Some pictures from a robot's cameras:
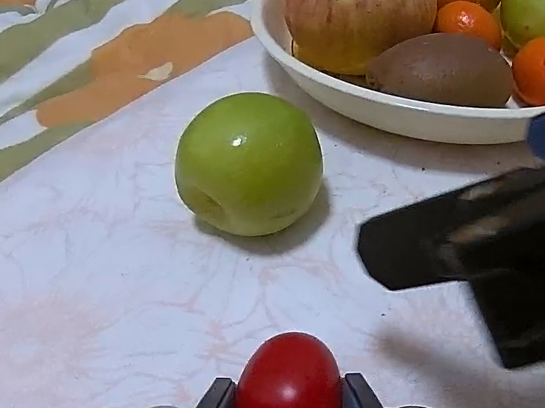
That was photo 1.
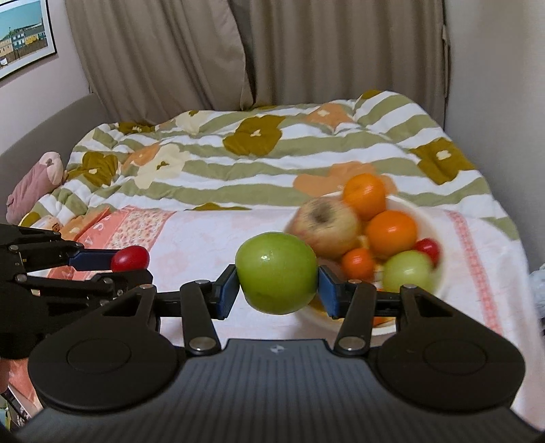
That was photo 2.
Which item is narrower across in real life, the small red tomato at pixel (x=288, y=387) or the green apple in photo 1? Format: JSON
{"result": "small red tomato"}
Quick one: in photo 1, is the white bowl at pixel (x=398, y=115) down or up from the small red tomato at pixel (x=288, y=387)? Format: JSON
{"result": "up"}
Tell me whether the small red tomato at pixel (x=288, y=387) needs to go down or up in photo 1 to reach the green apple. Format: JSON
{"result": "up"}
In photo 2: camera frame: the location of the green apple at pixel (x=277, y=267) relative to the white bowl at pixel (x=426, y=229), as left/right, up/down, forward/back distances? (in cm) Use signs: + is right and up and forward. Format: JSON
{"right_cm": -18, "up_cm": 0, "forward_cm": -15}
